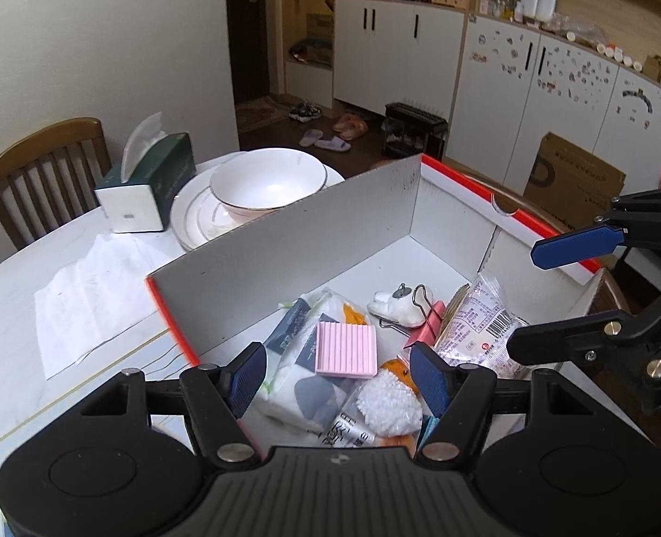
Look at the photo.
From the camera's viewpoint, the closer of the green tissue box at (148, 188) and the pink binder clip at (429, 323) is the pink binder clip.
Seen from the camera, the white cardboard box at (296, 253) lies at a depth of 29.7 cm.
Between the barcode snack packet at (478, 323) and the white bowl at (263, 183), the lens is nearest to the barcode snack packet.
